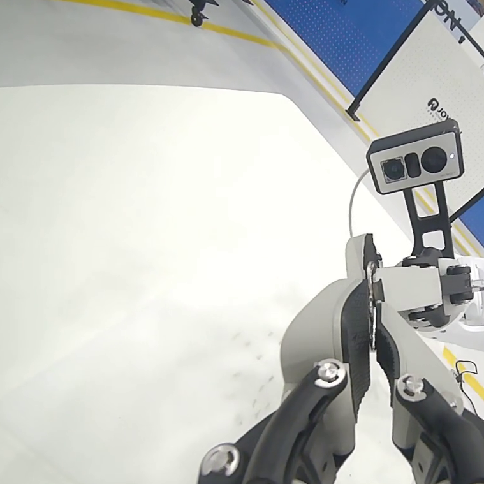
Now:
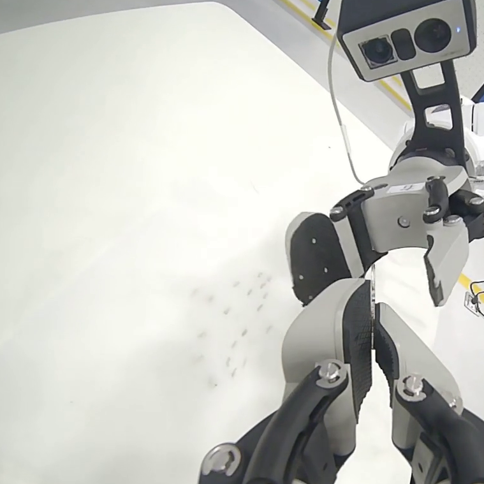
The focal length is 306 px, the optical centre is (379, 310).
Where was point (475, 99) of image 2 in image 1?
[476, 198]
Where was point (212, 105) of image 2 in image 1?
[269, 180]
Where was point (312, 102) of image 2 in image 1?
[347, 188]
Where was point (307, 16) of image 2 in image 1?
[342, 108]
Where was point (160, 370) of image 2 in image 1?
[194, 402]
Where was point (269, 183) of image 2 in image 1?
[306, 251]
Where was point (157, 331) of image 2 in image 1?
[198, 366]
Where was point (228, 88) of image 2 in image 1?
[284, 168]
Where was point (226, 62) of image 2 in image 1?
[284, 146]
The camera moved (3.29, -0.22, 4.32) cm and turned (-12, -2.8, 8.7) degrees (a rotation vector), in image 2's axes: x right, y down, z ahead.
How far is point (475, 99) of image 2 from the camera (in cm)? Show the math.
In image 1: (476, 198)
Lens distortion: too large to triangulate
Estimated depth ≈ 251.2 cm
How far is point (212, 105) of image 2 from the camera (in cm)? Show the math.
In image 1: (269, 180)
Lens distortion: too large to triangulate
Estimated depth ≈ 36.4 cm
